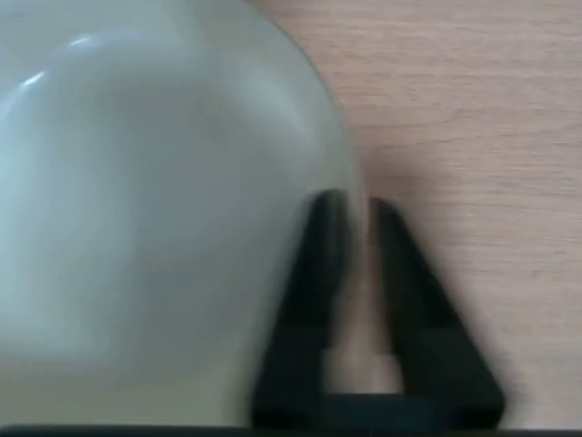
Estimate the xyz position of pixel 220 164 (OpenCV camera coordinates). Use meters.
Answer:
(-0.025, -0.019, 0.144)

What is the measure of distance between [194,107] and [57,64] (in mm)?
52

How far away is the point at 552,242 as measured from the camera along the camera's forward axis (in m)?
0.121

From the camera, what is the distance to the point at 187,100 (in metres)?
0.146

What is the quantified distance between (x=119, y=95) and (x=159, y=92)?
0.015m

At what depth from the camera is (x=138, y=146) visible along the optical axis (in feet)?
0.493

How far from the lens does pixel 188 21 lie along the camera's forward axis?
0.462ft

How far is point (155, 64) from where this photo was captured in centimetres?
14.7

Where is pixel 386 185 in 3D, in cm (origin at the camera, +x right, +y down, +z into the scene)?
(3.2, -1.1, 12.9)

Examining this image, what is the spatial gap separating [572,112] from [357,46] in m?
0.077

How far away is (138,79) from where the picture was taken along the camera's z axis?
148 mm

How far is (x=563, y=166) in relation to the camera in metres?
0.124

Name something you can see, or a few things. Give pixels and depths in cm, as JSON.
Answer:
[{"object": "small bowl", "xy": [120, 206], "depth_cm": 14.9}]

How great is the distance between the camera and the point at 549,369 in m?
0.115

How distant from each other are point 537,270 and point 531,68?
2.75 inches
